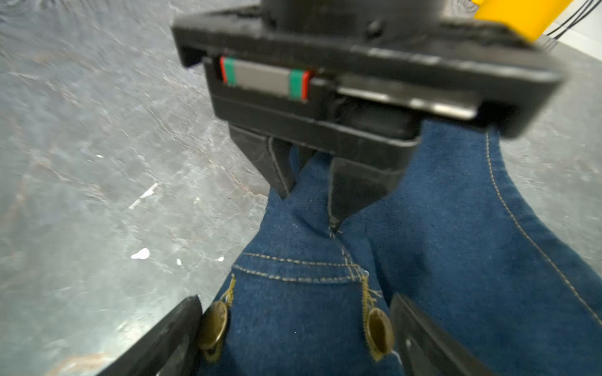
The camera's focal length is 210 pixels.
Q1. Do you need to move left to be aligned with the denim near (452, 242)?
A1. nope

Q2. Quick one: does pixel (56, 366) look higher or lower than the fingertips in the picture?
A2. lower

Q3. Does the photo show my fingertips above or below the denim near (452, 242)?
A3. below

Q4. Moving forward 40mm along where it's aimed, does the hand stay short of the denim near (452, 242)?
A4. yep

